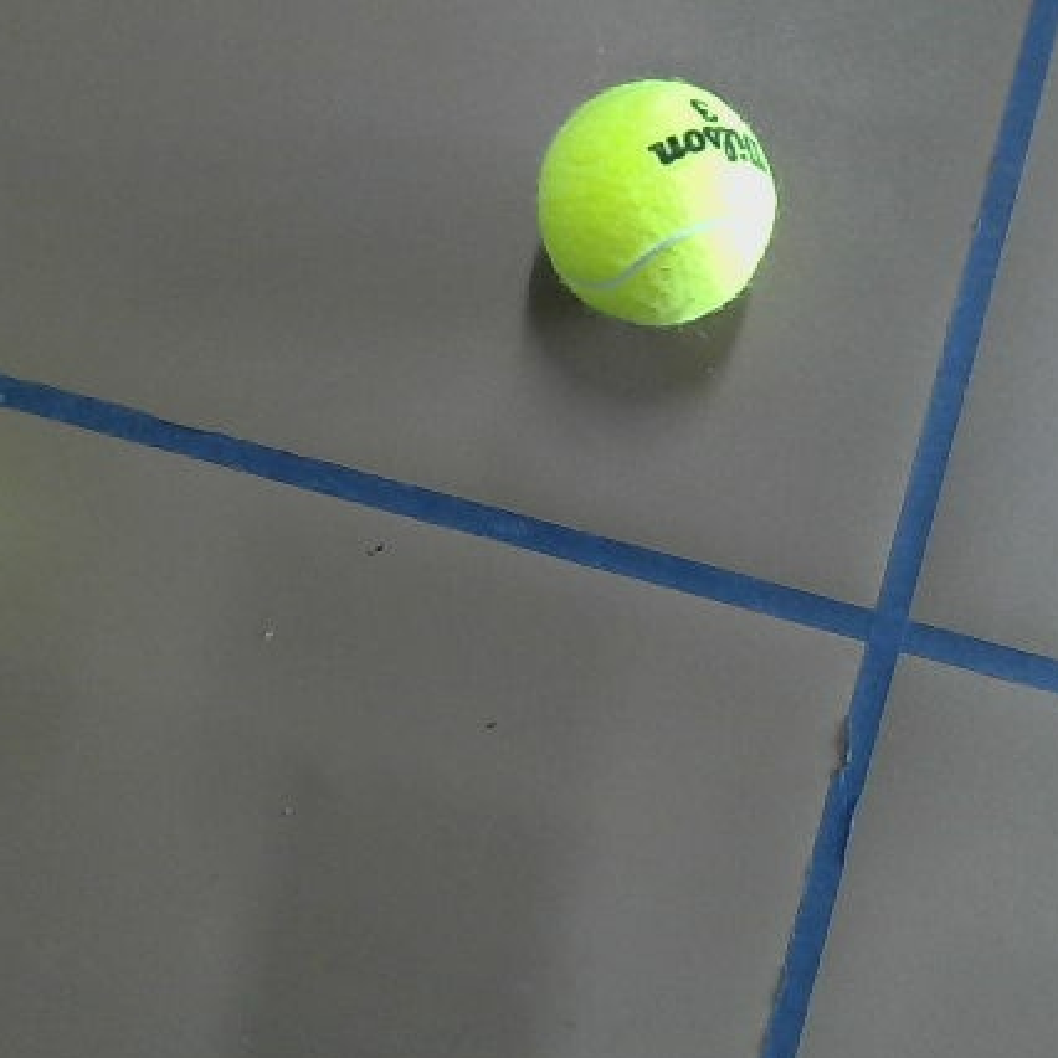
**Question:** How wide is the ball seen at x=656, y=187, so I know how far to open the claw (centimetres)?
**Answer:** Close to 6.6 cm.

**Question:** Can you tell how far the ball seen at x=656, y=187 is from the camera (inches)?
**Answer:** Maybe 11.9 in.

